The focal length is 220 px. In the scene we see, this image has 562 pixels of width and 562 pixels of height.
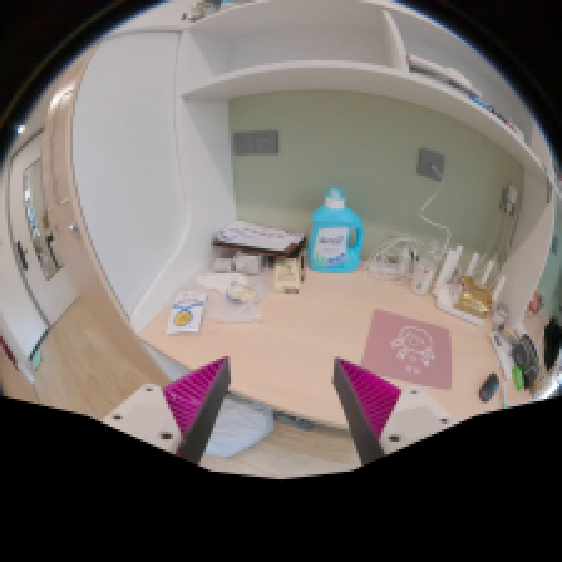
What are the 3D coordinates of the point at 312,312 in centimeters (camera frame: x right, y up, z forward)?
(8.4, -8.7, 59.1)

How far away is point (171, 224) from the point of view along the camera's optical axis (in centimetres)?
58.3

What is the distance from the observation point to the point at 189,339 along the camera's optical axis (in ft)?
1.698

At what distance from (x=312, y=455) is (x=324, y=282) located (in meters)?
0.885

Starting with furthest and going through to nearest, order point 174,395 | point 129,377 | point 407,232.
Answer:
point 129,377
point 407,232
point 174,395

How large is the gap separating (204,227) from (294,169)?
14.53 inches

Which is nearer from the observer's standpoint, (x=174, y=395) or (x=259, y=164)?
(x=174, y=395)

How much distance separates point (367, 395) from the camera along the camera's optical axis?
10.5 centimetres

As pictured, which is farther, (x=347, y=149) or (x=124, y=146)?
(x=347, y=149)

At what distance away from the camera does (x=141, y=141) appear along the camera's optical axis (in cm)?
37.9

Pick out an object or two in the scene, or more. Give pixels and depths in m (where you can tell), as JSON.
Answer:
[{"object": "flat box", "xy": [252, 247], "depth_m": 0.703}, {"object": "white rack", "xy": [467, 272], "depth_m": 0.546}, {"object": "light wooden desk", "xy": [302, 339], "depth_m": 0.519}, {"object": "pink square mouse mat", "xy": [407, 344], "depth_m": 0.481}, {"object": "blue bottle", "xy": [337, 234], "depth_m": 0.644}, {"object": "shelf", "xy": [302, 76]}]

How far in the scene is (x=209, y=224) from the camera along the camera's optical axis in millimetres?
732

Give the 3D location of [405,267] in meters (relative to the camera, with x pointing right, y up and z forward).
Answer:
(0.417, 0.044, 0.656)

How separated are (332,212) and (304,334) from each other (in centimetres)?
35.7

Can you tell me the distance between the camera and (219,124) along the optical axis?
23.79 inches

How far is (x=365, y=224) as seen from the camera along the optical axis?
2.322 ft

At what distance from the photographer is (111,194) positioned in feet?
1.186

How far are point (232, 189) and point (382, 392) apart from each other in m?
0.854
